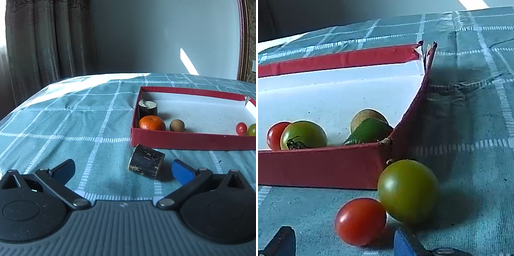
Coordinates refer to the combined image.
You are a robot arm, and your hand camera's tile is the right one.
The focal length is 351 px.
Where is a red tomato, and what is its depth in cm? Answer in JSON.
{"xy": [360, 221], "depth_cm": 17.6}
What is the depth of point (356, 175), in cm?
21.8
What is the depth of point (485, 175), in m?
0.205
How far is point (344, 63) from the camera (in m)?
0.384
